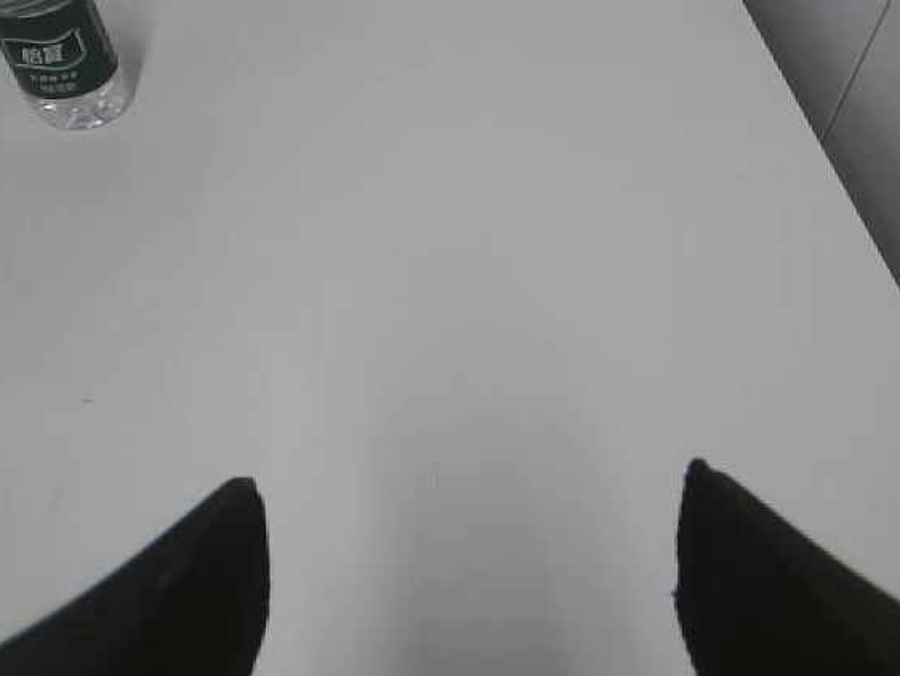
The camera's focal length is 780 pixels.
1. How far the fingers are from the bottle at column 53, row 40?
approx. 17.7 inches
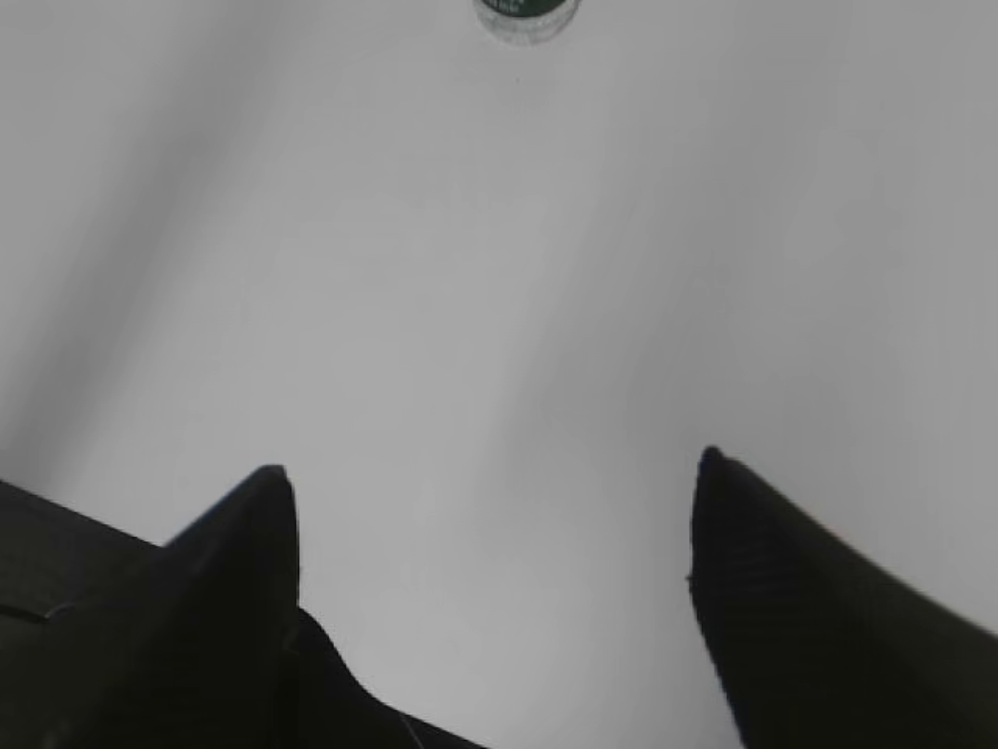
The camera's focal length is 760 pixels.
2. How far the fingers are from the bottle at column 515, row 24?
approx. 15.2 inches
